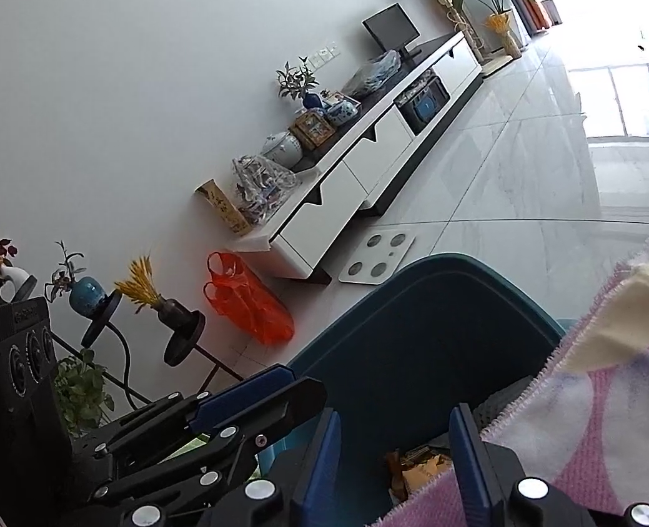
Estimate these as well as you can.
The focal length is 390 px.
**What depth does the camera see the spot at pixel (274, 213) at, in feet? Just the number.**
5.3

**Of the spot at pixel (255, 139) and the spot at pixel (245, 495), which sits deeper in the scene?**
spot at pixel (255, 139)

**Please tell me the depth of the spot at pixel (551, 76) as seen from the camera. I need it in feet. Just the number.**
6.3

**How far off is the spot at pixel (413, 50) from whoever took this picture, in feet? Just the number.**
7.7

**Measure the spot at pixel (551, 76) to the spot at pixel (413, 50), straight line. I need it in feet. Just the number.**
3.1

